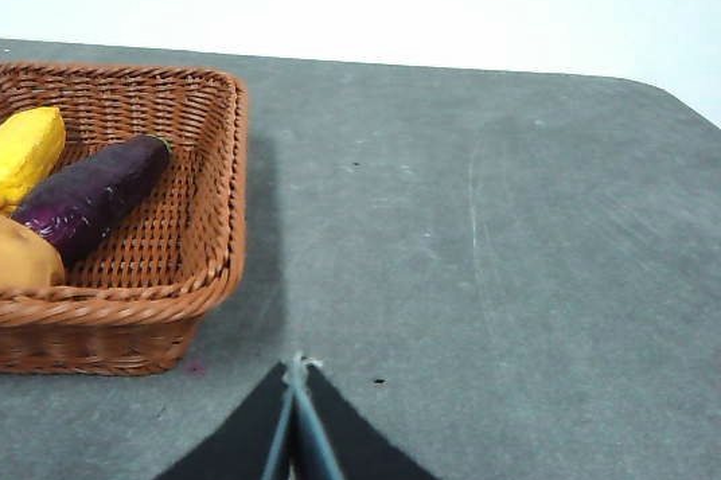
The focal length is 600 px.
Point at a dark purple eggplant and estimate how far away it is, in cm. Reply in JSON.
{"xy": [73, 206], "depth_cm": 31.5}
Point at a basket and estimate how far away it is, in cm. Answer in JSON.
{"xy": [127, 312], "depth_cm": 23.0}
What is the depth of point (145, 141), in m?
0.40
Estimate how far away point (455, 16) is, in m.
0.68
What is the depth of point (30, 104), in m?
0.44
